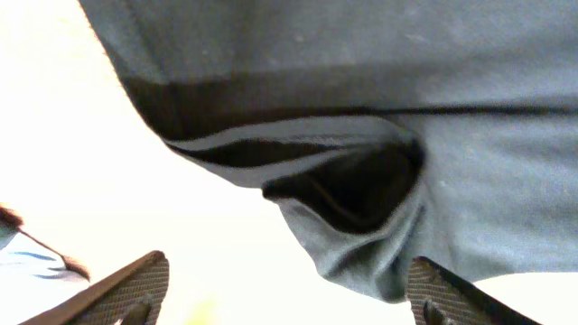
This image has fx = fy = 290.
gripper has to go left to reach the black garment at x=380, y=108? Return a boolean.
false

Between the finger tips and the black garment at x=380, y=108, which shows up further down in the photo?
The finger tips.

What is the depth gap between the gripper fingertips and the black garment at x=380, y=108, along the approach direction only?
Approximately 0.056 m.

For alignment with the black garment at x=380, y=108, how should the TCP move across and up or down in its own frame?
Right by 0.041 m, up by 0.037 m.

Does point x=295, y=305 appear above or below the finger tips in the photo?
Below.

